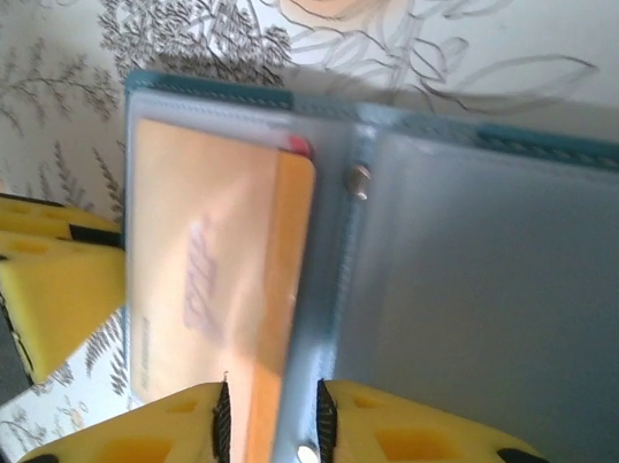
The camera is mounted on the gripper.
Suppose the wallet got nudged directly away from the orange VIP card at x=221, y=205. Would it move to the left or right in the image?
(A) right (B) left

A

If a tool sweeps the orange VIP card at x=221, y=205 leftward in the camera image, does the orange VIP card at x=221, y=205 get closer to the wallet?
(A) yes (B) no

B

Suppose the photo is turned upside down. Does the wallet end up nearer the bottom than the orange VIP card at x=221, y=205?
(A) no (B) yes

A

